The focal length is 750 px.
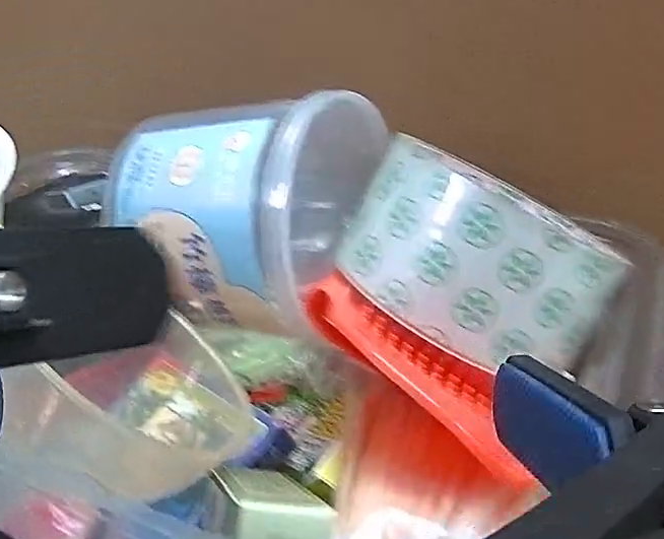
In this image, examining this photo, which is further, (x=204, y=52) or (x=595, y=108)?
(x=204, y=52)

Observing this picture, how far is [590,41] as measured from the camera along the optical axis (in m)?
0.273

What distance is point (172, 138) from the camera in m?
0.268

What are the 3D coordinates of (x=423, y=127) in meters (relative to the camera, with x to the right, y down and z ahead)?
(0.040, -0.060, 0.318)

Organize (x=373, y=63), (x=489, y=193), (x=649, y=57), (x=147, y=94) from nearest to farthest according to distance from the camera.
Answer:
(x=489, y=193)
(x=649, y=57)
(x=373, y=63)
(x=147, y=94)

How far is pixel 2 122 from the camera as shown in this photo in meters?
0.439

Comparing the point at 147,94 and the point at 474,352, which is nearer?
the point at 474,352

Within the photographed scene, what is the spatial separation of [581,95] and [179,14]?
193 millimetres

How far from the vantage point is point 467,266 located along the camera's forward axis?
21.5cm

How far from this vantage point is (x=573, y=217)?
0.989 feet

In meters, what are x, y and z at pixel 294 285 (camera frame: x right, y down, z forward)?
(-0.012, 0.005, 0.240)

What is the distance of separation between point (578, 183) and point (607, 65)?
5.0cm

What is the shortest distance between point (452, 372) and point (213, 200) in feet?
0.314

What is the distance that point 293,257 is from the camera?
0.780 feet

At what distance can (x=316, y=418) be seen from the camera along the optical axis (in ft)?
0.867

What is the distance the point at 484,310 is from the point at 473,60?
0.413ft

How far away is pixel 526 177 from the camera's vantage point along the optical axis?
12.11 inches

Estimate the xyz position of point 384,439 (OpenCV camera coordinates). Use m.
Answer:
(0.015, 0.047, 0.209)

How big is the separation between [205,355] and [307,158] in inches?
3.07

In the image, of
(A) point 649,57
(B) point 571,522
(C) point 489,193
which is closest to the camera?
(B) point 571,522

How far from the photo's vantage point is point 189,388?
0.251m

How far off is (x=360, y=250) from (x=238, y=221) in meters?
0.041
